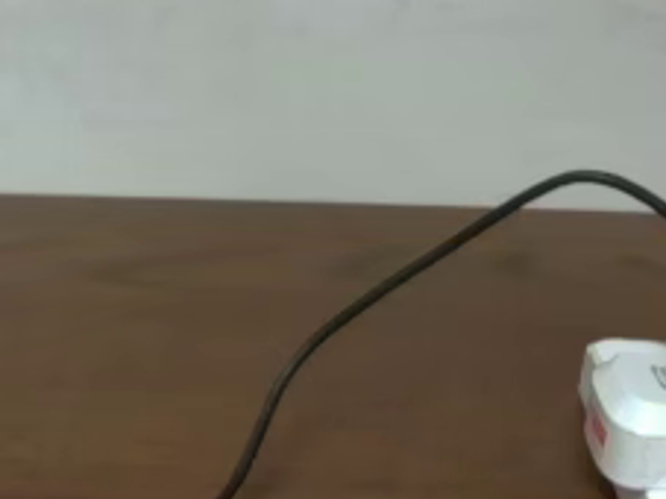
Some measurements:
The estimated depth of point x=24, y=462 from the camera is 38.3 centimetres.
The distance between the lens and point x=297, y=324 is 48.4 centimetres.
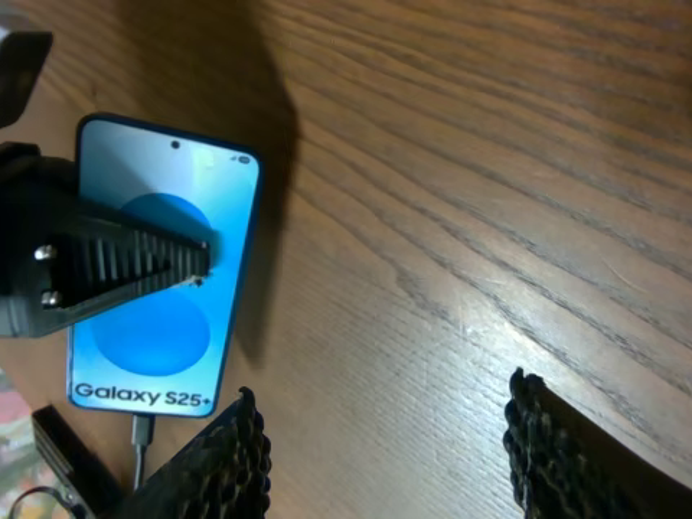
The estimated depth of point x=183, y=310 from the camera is 23.5 centimetres.
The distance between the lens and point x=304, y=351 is 25.1 centimetres.
